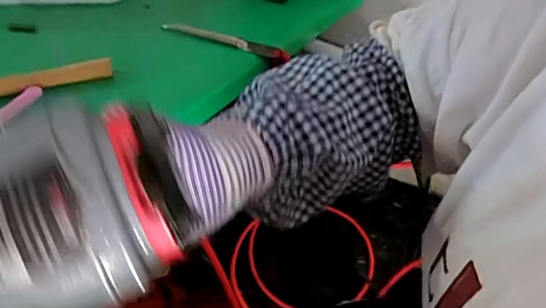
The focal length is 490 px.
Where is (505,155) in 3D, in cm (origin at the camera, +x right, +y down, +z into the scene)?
(12.3, 0.1, 26.2)

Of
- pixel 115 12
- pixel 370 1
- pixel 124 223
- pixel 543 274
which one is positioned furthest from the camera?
pixel 370 1

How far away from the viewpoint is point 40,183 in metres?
0.137

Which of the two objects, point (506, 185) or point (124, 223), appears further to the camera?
point (506, 185)

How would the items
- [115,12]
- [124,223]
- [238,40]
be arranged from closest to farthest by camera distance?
[124,223]
[238,40]
[115,12]

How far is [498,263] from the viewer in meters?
0.244

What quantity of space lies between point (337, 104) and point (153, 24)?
480 millimetres

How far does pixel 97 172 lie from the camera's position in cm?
14.2

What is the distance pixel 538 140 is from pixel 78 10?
0.654 metres

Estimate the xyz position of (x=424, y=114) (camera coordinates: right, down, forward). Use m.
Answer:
(0.110, -0.028, 0.357)

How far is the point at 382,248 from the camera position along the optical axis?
3.170 ft

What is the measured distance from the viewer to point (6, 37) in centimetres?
66.8

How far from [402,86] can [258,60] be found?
306 millimetres

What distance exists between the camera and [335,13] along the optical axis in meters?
0.780

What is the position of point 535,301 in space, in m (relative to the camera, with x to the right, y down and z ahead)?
(0.119, 0.067, 0.220)

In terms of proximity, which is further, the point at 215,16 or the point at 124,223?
the point at 215,16

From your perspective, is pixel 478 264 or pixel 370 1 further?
pixel 370 1

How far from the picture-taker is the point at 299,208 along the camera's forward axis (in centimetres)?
34.2

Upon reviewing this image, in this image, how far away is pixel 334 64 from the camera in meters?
0.347

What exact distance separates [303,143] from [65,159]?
0.179 metres

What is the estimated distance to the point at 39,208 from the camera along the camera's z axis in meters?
0.137

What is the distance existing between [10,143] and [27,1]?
0.655 metres

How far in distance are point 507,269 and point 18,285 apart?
216 millimetres
